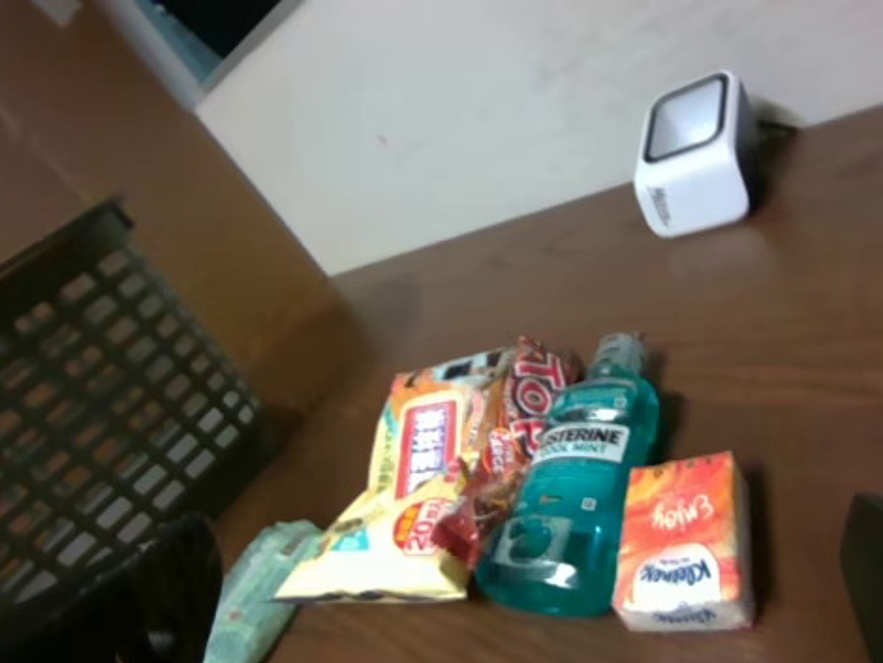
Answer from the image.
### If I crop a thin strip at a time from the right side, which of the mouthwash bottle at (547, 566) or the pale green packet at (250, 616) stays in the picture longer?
The pale green packet

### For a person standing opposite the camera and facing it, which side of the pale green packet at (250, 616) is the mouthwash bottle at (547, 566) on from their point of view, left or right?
Left

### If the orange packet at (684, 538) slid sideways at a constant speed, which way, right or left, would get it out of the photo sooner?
Right

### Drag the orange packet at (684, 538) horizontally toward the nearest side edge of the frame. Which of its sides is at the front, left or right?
Right

